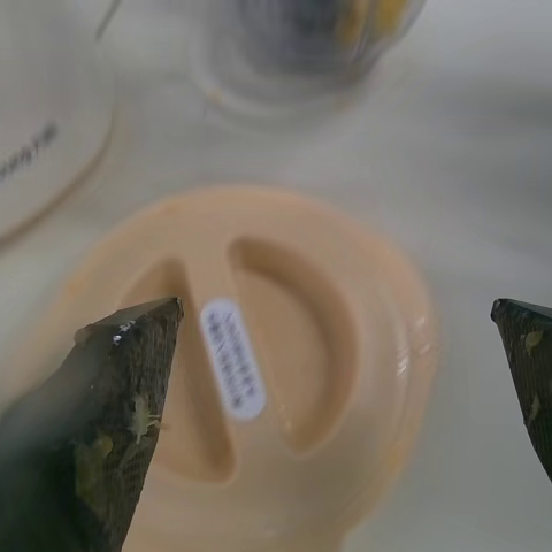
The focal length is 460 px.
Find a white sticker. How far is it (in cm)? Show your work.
Location: (222, 324)
Edges: (214, 300), (251, 418)
Size in pixels = sqrt((251 - 214)^2 + (418 - 300)^2) = 124 px
Real size ≈ 4.0 cm
Distance from the camera = focal length * real size / size in pixels = 460 * 4.0 / 124 = 14.8 cm
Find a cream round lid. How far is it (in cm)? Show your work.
Location: (307, 355)
Edges: (75, 274), (389, 485)
Size in pixels = sqrt((389 - 75)^2 + (485 - 274)^2) = 378 px
Real size ≈ 12.4 cm
Distance from the camera = focal length * real size / size in pixels = 460 * 12.4 / 378 = 15.1 cm
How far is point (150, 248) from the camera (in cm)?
16.2
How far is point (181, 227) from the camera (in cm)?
16.7
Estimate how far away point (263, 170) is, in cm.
20.2
